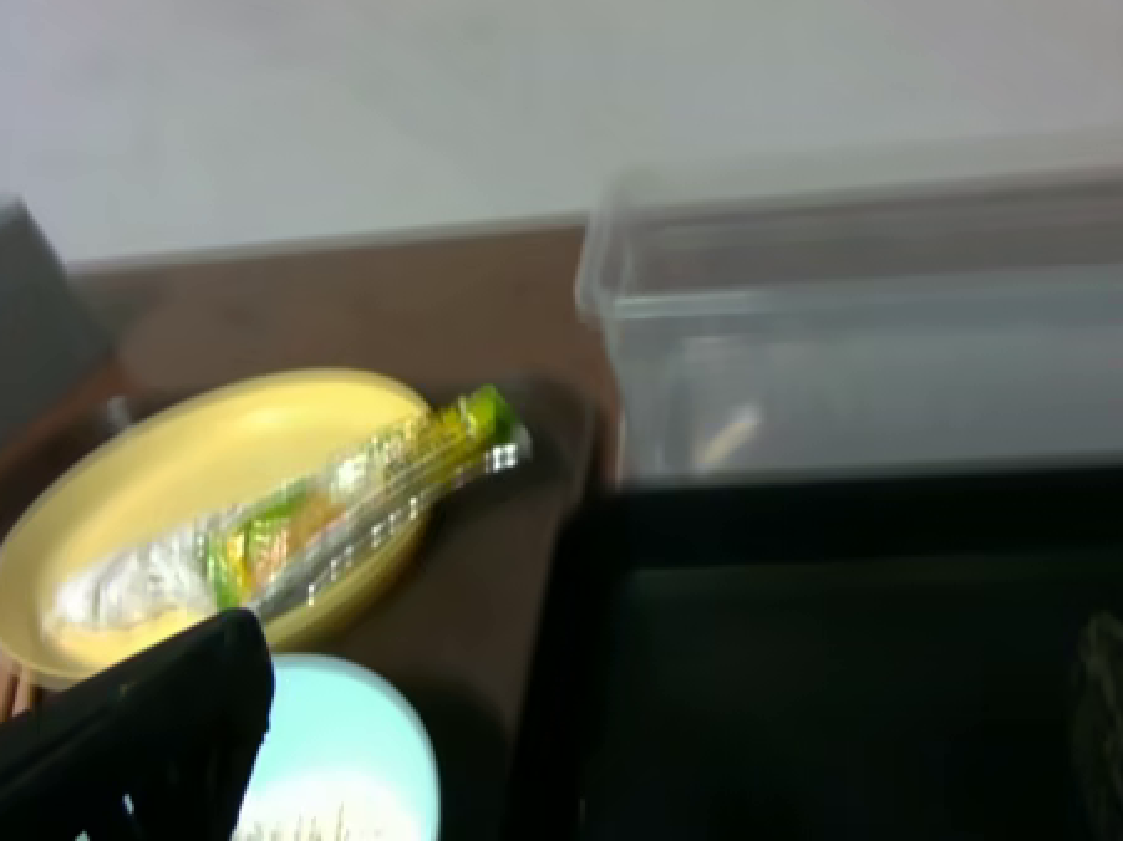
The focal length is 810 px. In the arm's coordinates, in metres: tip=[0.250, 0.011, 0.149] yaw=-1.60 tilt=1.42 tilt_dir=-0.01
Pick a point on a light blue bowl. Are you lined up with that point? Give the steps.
Light blue bowl: at (347, 767)
Spot straight below the gripper: below the picture
Gap right in the picture: about -0.113 m
Gap up in the picture: about 0.077 m
Picture right, in the arm's axes = (cos(yaw), sin(yaw)) = (cos(-1.60), sin(-1.60)) = (-0.029, -1.000)
Picture up, in the arm's axes = (-sin(yaw), cos(yaw)) = (1.000, -0.029)
Move = gap right * picture right + gap up * picture up = -0.113 * (-0.029, -1.000) + 0.077 * (1.000, -0.029) = (0.080, 0.111) m
Goal = tip + move = (0.250, 0.011) + (0.080, 0.111) = (0.330, 0.122) m
Length of the move = sqrt(0.080^2 + 0.111^2) = 0.137 m
Lined up (within 0.02 m)? 0.137 >= 0.02, so no
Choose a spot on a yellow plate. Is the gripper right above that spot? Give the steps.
Yellow plate: at (252, 434)
Spot straight below the gripper: below the picture
Gap right in the picture: about -0.230 m
Gap up in the picture: about 0.268 m
Picture right, in the arm's axes = (cos(yaw), sin(yaw)) = (cos(-1.60), sin(-1.60)) = (-0.029, -1.000)
Picture up, in the arm's axes = (-sin(yaw), cos(yaw)) = (1.000, -0.029)
Move = gap right * picture right + gap up * picture up = -0.230 * (-0.029, -1.000) + 0.268 * (1.000, -0.029) = (0.275, 0.222) m
Goal = tip + move = (0.250, 0.011) + (0.275, 0.222) = (0.525, 0.233) m
Length of the move = sqrt(0.275^2 + 0.222^2) = 0.353 m
Lined up (within 0.02 m)? 0.353 >= 0.02, so no
